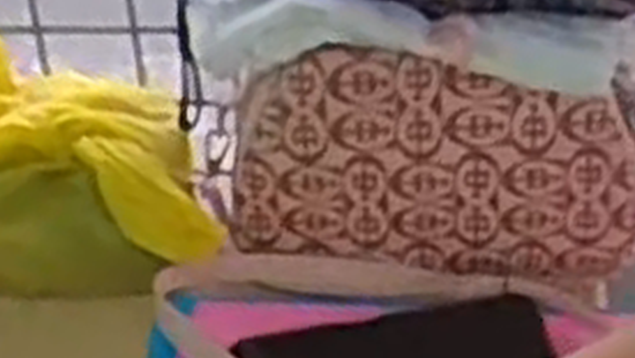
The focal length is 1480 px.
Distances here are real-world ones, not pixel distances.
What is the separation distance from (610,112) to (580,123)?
0.017 m

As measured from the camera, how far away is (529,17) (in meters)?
0.749

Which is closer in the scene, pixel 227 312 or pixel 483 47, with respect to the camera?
pixel 483 47

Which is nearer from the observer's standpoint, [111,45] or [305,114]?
[305,114]

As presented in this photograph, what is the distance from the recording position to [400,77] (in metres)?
0.756

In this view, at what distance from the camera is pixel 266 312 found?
32.64 inches

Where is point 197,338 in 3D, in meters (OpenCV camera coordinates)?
(-0.062, 0.082, 0.772)

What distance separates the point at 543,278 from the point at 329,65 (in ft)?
0.623

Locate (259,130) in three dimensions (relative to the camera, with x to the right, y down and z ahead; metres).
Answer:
(-0.030, -0.025, 0.778)

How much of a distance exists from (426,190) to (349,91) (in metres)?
0.076

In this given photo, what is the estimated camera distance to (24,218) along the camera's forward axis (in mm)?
798

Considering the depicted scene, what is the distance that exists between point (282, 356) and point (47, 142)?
17.1 centimetres

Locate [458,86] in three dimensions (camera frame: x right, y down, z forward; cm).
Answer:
(7.2, -4.7, 75.8)

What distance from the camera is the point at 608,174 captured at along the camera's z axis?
798 mm

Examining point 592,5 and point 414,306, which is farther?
point 414,306

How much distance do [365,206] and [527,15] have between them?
0.461 ft

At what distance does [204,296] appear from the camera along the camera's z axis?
0.835 m

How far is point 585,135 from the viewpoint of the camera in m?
0.782

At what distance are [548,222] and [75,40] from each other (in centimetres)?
29.9

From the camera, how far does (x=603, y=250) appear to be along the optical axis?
829 mm

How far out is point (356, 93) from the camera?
76.4 cm
